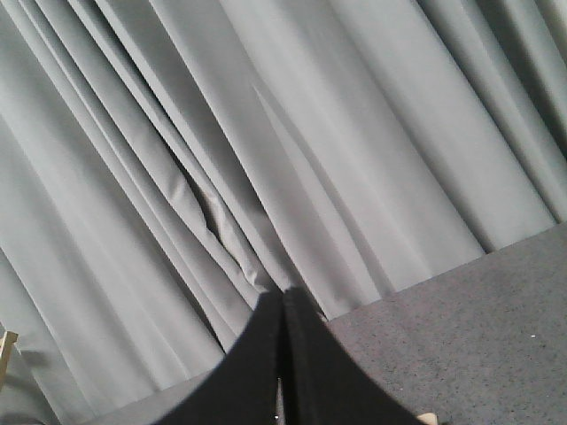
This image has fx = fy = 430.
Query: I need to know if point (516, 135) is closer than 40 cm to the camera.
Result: no
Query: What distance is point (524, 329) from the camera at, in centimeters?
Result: 48.0 cm
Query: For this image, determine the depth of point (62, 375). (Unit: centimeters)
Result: 98.4 cm
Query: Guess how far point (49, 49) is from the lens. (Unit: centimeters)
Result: 76.7 cm
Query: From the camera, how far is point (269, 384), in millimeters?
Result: 72 mm
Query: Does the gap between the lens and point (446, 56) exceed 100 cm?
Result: no
